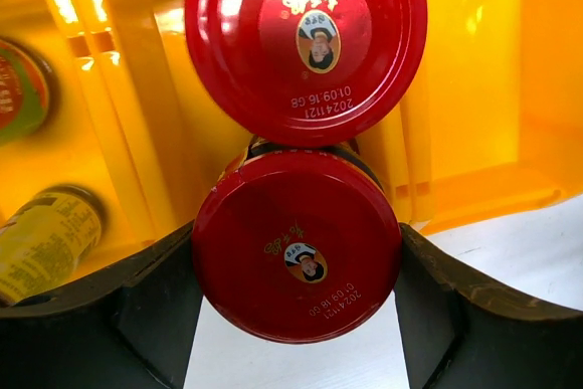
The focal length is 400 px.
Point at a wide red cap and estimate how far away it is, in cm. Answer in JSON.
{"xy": [307, 31], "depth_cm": 10.2}
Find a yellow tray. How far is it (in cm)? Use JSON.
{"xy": [513, 121], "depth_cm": 26.9}
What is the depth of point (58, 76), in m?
0.22
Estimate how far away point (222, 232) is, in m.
0.12
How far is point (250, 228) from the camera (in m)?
0.12
